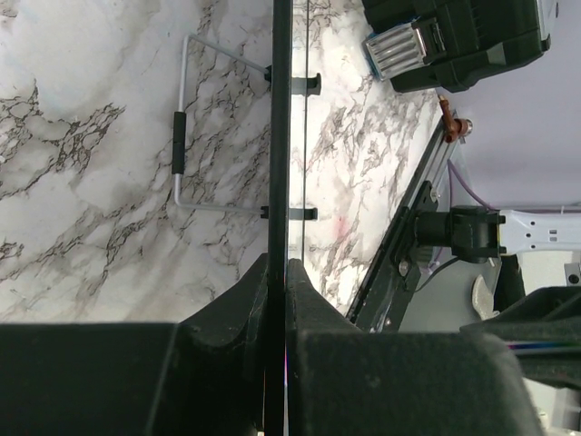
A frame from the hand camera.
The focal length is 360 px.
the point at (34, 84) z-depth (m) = 0.235
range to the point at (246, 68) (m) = 0.365
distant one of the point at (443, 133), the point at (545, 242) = point at (443, 133)
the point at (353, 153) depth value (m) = 0.511
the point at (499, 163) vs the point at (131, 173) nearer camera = point at (131, 173)
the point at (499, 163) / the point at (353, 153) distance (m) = 0.489
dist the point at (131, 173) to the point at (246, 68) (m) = 0.166
